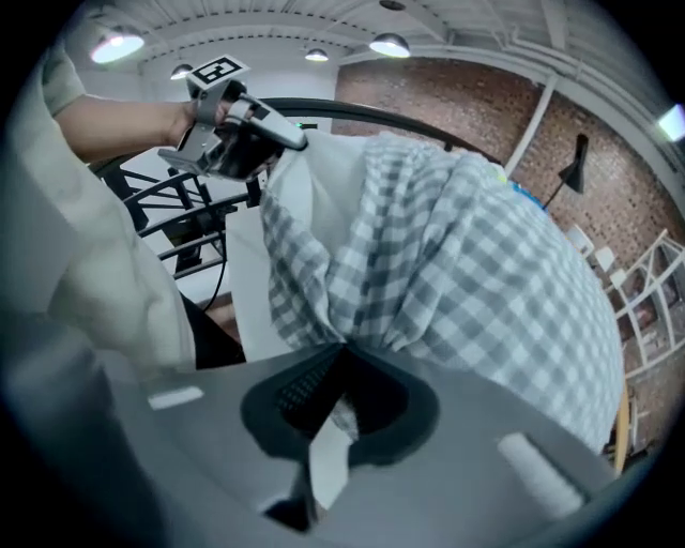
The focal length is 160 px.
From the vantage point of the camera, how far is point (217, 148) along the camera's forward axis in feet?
0.460

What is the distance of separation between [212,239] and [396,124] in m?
1.166

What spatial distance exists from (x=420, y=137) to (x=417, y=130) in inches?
102.56

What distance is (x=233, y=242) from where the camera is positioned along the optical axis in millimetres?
269

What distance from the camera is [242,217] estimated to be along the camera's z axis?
298mm

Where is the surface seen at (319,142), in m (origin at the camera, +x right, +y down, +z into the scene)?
(-0.033, -0.156, 0.171)

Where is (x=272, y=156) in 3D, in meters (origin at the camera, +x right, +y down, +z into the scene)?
(-0.101, -0.154, 0.187)

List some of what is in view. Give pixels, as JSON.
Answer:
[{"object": "pillowcase", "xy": [461, 268]}]

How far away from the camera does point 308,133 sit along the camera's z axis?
173 mm

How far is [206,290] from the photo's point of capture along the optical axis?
86.3 centimetres

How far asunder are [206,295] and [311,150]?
1153 millimetres

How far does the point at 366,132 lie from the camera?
11.719 feet

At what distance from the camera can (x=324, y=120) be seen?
14.919 feet

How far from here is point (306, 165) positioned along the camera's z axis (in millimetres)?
179

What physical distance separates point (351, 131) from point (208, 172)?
5587 millimetres
